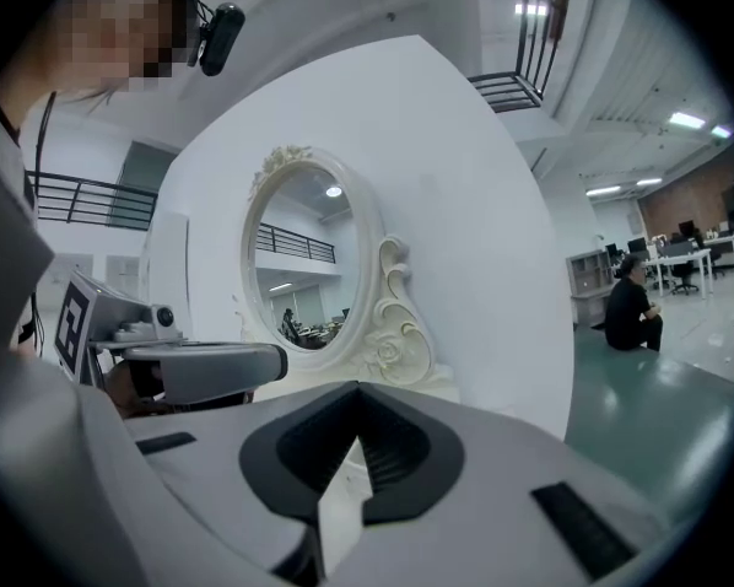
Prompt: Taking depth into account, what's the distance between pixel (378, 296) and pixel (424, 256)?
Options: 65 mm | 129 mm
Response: 129 mm

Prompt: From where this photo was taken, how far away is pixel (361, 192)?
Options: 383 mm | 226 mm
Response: 383 mm

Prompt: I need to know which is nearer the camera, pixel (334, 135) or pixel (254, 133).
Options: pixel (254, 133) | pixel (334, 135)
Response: pixel (334, 135)

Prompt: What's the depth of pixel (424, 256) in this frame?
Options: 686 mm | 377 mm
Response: 377 mm

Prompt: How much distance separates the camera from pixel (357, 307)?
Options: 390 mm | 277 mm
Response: 390 mm

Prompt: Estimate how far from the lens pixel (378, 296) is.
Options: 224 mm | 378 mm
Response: 378 mm

